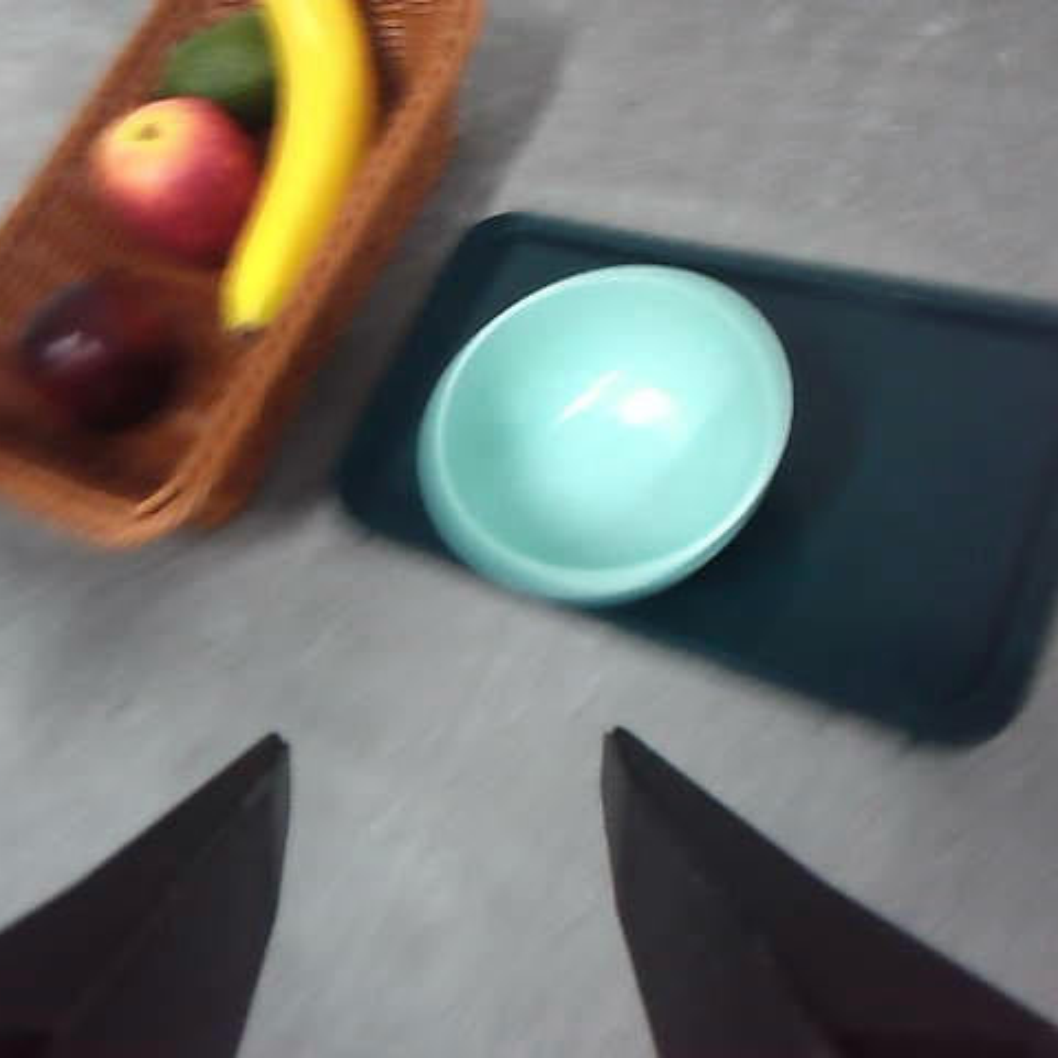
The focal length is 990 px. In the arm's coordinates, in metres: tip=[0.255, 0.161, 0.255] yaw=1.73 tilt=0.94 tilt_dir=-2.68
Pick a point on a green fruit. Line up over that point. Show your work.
Green fruit: pixel (225, 65)
Spot straight below the gripper: (714, 959)
Error right in the image ≈ -0.169 m
Error up in the image ≈ 0.389 m
Image right, in the arm's axes = (cos(yaw), sin(yaw)) = (cos(1.73), sin(1.73)) = (-0.159, 0.987)
Image up, in the arm's axes = (-sin(yaw), cos(yaw)) = (-0.987, -0.159)
Move = error right * image right + error up * image up = -0.169 * (-0.159, 0.987) + 0.389 * (-0.987, -0.159) = (-0.357, -0.229) m
Goal = tip + move = (0.255, 0.161) + (-0.357, -0.229) = (-0.102, -0.068) m
Length of the move = sqrt((-0.357)^2 + (-0.229)^2) = 0.424 m
Lined up before the move (within 0.02 m)? 0.424 >= 0.02, so no
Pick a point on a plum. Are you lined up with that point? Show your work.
Plum: pixel (95, 347)
Spot straight below the gripper: (714, 959)
Error right in the image ≈ -0.221 m
Error up in the image ≈ 0.242 m
Image right, in the arm's axes = (cos(yaw), sin(yaw)) = (cos(1.73), sin(1.73)) = (-0.159, 0.987)
Image up, in the arm's axes = (-sin(yaw), cos(yaw)) = (-0.987, -0.159)
Move = error right * image right + error up * image up = -0.221 * (-0.159, 0.987) + 0.242 * (-0.987, -0.159) = (-0.204, -0.257) m
Goal = tip + move = (0.255, 0.161) + (-0.204, -0.257) = (0.051, -0.096) m
Length of the move = sqrt((-0.204)^2 + (-0.257)^2) = 0.328 m
Lined up (within 0.02 m)? 0.328 >= 0.02, so no
